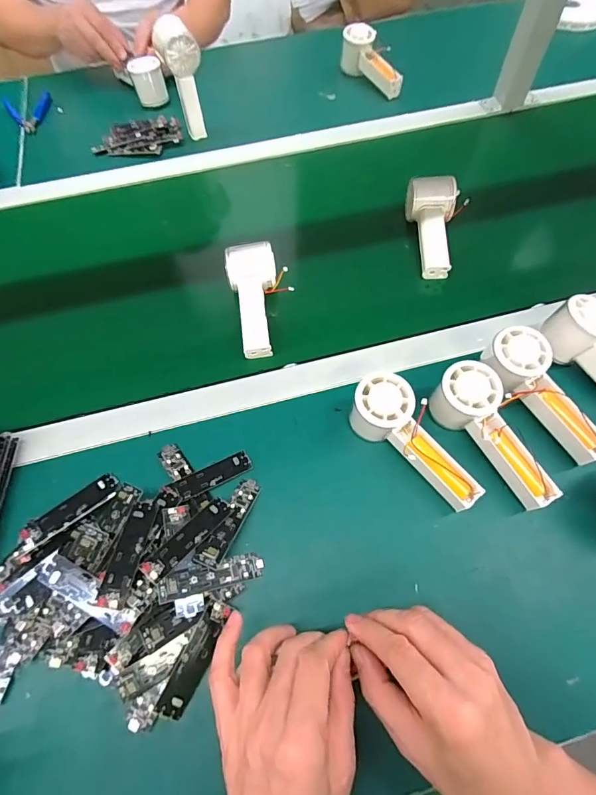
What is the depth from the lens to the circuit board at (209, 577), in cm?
35.7
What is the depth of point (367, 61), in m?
0.704
